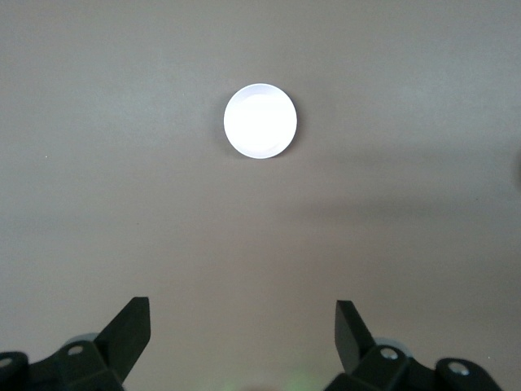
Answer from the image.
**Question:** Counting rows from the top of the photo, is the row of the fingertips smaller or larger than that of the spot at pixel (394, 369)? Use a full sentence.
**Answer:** The row number is smaller for the fingertips.

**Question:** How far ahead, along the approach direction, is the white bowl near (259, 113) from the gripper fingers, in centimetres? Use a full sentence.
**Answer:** Looking down the gripper's axis, the fingertips are behind the white bowl near (259, 113) by 38.6 centimetres.

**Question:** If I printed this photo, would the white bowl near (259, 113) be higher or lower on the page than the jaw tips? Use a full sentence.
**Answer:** In the photo, the white bowl near (259, 113) appears higher than the jaw tips.

